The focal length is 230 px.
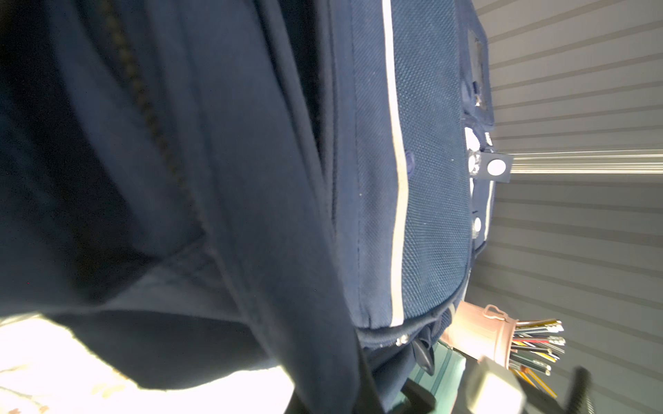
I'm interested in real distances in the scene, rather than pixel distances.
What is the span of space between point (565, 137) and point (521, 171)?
123mm

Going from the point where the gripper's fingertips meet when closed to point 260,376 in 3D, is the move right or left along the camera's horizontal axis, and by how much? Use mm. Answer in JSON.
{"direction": "left", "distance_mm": 59}

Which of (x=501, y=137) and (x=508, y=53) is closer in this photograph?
(x=508, y=53)

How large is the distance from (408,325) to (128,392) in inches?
6.67

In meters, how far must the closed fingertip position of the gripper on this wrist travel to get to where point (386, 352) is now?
0.08

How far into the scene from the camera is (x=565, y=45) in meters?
0.39

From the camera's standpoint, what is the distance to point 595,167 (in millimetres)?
549

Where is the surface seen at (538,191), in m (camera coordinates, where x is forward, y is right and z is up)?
(0.608, 0.541, 0.037)

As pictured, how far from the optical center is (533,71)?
1.480ft

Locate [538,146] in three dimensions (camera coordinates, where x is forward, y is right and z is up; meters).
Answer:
(0.601, 0.535, 0.146)

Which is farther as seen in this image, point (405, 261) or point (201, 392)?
point (201, 392)

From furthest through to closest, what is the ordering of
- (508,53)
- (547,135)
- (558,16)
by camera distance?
(547,135) → (508,53) → (558,16)

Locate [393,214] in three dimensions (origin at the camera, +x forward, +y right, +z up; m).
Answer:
(0.114, 0.030, -0.003)

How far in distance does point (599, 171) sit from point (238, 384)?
81.8 centimetres

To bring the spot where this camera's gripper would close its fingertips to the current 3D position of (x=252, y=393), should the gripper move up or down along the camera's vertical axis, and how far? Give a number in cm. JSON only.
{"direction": "down", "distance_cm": 9.4}

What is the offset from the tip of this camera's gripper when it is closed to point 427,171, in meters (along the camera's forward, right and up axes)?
(0.048, 0.059, 0.071)

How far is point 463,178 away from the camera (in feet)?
0.60

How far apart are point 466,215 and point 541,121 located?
55.3cm

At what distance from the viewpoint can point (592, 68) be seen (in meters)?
0.41

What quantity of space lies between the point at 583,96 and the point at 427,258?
0.58 metres

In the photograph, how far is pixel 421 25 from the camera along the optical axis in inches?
5.18

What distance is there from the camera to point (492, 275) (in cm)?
60.1

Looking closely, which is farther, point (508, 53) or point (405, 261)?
point (508, 53)

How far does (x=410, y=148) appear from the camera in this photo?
127 mm

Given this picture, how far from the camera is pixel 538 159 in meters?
0.62

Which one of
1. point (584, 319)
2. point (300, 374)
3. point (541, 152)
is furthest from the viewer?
point (541, 152)
